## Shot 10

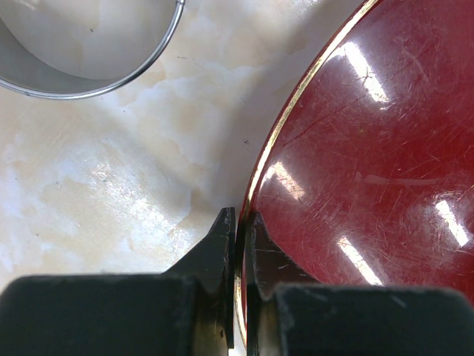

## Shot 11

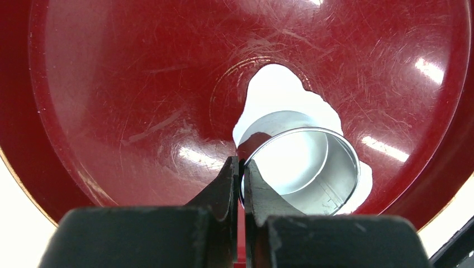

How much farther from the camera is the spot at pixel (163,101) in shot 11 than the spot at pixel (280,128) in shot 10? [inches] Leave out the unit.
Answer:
0.9
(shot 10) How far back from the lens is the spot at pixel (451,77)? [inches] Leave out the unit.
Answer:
5.3
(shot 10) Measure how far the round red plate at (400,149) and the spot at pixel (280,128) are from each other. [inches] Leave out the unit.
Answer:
2.3
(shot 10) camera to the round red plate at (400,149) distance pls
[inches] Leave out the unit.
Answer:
5.7
